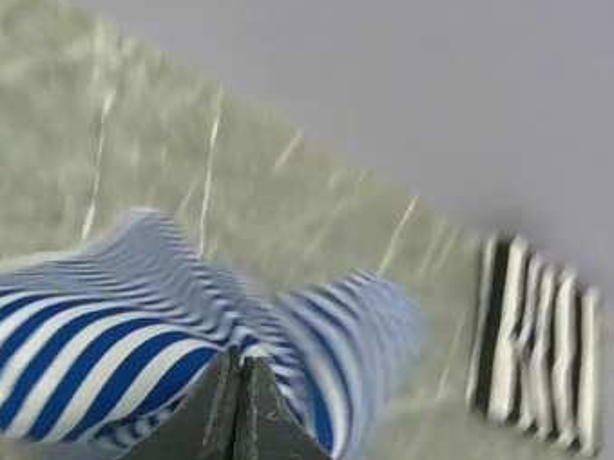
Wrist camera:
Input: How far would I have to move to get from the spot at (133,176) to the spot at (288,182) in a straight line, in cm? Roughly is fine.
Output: 16 centimetres or so.
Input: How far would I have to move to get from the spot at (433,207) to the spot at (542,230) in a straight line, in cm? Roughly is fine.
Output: 12 centimetres or so.
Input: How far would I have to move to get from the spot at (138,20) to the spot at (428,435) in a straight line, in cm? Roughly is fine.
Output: 47 centimetres or so.
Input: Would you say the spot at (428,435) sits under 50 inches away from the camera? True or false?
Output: true
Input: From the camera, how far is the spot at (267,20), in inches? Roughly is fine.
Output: Approximately 24 inches.
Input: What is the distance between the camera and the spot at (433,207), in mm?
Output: About 790 millimetres from the camera.
